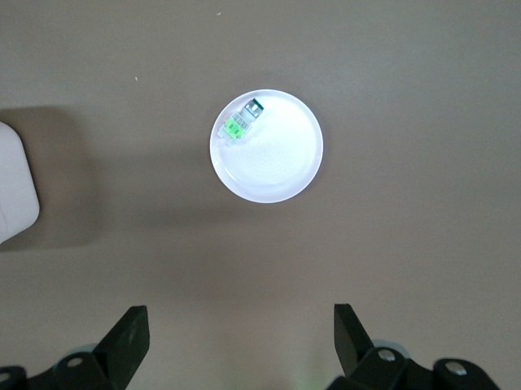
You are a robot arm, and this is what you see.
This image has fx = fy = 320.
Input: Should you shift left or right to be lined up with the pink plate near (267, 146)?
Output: right
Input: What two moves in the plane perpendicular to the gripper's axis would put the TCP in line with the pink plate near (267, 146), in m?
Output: right 0.023m, up 0.100m
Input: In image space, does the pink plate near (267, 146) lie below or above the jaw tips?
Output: above
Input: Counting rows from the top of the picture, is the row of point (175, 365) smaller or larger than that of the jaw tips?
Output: larger
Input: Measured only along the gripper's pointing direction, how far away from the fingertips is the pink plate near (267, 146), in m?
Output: about 0.378m
